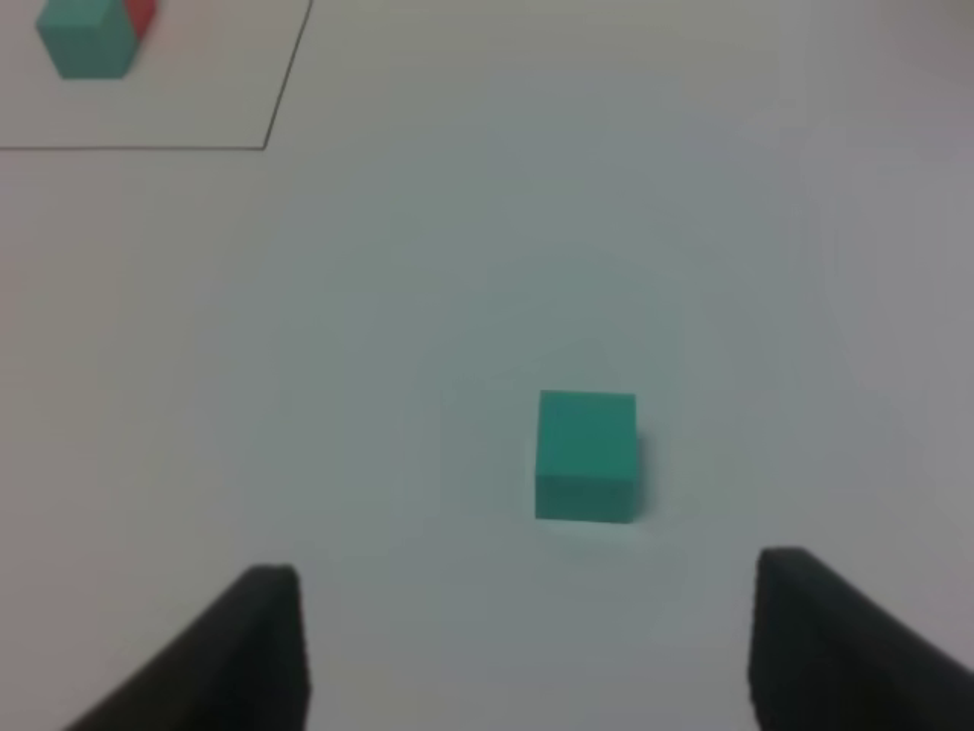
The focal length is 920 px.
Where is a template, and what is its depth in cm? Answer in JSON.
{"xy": [96, 34], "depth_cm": 55.9}
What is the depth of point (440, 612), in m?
0.37
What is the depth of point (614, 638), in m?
0.36
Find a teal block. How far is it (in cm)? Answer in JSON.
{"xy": [586, 454], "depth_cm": 36.9}
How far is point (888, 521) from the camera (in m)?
0.39
